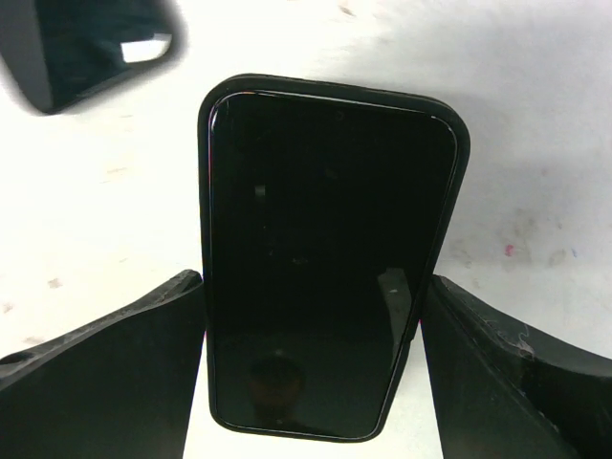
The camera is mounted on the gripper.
Is the surface at x=194, y=164 set back farther from the camera than the black phone case @ x=326, y=257? Yes.
The surface at x=583, y=45 or the surface at x=440, y=317, farther from camera? The surface at x=583, y=45.
From where this photo was taken, how far away is the surface at x=487, y=106? 15.2 cm.
camera to the surface at x=109, y=281 distance pls 21.0 cm.
